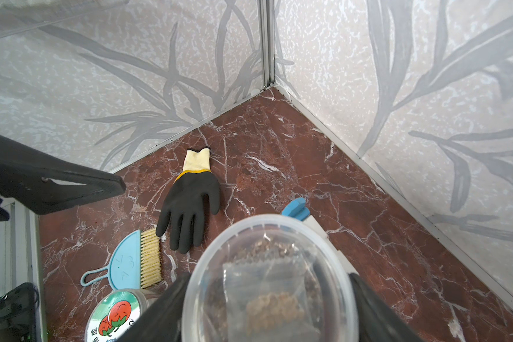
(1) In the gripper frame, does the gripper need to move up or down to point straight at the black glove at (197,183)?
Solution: Down
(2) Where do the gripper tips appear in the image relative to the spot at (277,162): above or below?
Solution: Below
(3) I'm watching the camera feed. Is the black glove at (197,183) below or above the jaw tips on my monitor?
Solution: Above
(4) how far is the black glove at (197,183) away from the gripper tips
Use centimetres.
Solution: Approx. 41.1 centimetres
